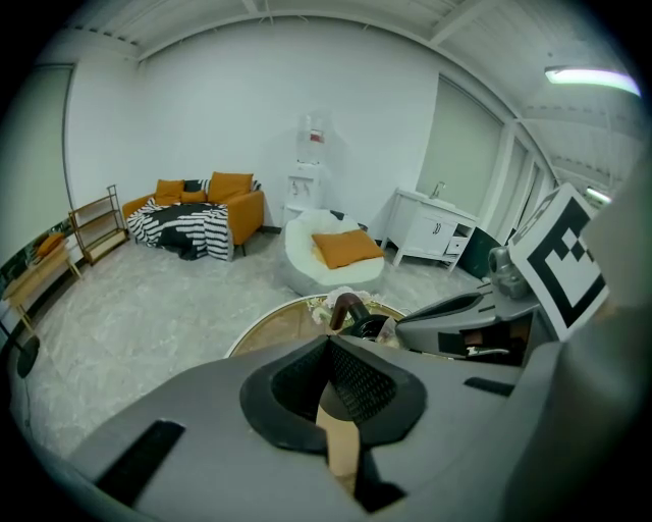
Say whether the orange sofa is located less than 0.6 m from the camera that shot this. No
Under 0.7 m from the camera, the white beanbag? No
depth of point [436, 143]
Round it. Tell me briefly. The camera is separated from point [436, 143] by 1.4 m.
